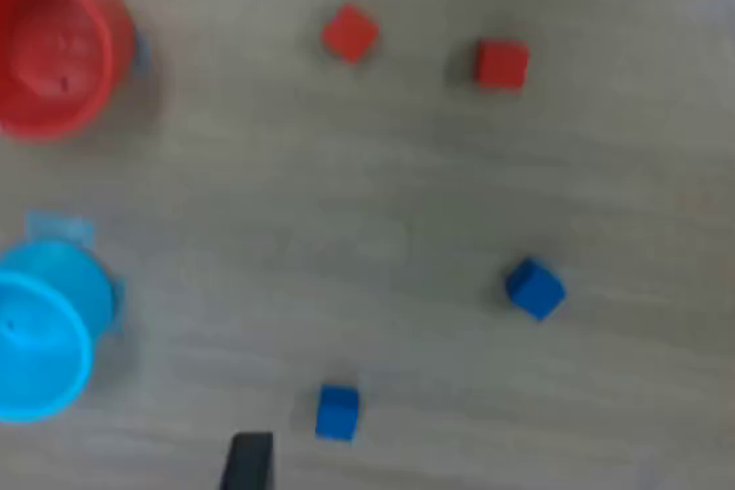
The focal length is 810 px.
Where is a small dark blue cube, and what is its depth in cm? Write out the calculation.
Pixel: (535, 288)
Edges: (515, 269), (554, 309)
Span in the image = sqrt((554 - 515)**2 + (309 - 269)**2) = 56 px
True span ~ 3.4 cm
Depth = focal length * true span / span in the image = 810 * 3.4 / 56 = 49.2 cm
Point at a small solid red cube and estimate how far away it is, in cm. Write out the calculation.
Pixel: (350, 33)
Edges: (335, 53), (366, 15)
Span in the image = sqrt((366 - 335)**2 + (53 - 15)**2) = 49 px
True span ~ 2.8 cm
Depth = focal length * true span / span in the image = 810 * 2.8 / 49 = 46.3 cm
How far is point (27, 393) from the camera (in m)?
0.502
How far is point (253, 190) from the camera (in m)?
0.518
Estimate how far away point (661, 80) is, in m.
0.490
